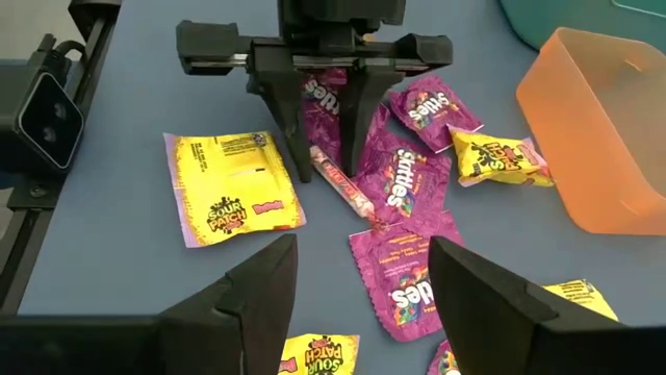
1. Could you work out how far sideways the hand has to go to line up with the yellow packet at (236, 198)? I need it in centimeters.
left: 7.3 cm
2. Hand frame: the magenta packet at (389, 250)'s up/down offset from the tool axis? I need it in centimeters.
down: 6.3 cm
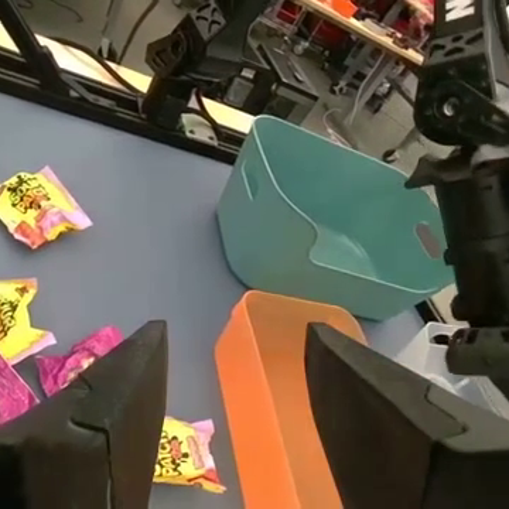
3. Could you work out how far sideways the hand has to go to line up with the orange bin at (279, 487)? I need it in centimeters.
right: 4.2 cm
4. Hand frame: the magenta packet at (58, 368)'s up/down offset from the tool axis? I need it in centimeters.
down: 13.3 cm
